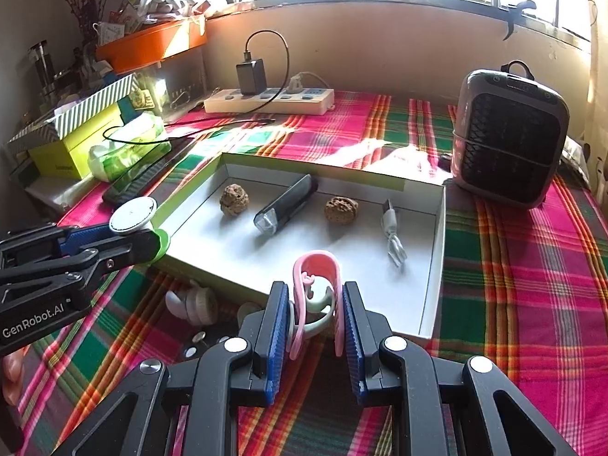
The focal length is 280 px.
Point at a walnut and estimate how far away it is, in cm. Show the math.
Pixel: (340, 210)
Edge pixels: (325, 208), (357, 213)
Span in pixels = √((357 − 325)² + (213 − 208)²) = 32 px
Actual span ≈ 2.8 cm
Distance = focal length × actual span ÷ span in pixels = 280 × 2.8 ÷ 32 = 24.5 cm
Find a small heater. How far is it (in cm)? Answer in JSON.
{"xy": [511, 125], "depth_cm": 20.3}
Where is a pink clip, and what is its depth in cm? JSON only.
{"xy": [322, 264], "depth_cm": 12.7}
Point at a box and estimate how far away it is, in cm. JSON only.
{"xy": [222, 251], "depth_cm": 24.3}
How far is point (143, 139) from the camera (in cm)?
38.3
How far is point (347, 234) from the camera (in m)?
0.246
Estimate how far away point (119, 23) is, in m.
0.400
